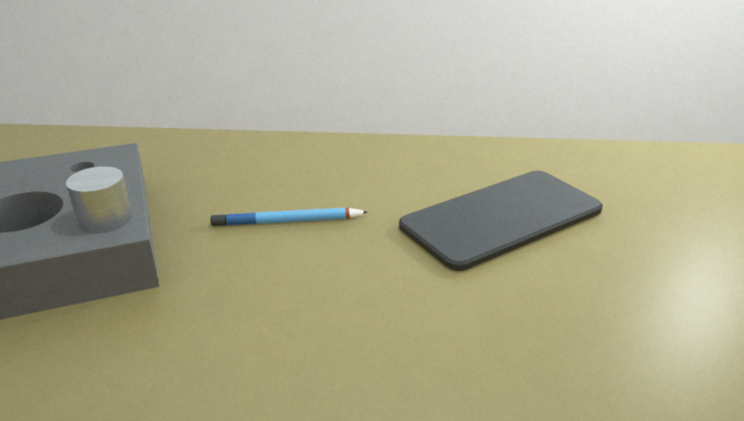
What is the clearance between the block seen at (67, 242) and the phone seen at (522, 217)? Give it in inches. about 7.0 inches
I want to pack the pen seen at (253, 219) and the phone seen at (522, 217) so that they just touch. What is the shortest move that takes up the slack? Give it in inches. about 1.1 inches
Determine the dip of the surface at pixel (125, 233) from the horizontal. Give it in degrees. about 0°
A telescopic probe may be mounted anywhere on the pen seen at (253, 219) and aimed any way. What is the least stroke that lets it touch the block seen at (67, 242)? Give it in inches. about 1.7 inches
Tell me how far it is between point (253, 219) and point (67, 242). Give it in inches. about 5.3 inches
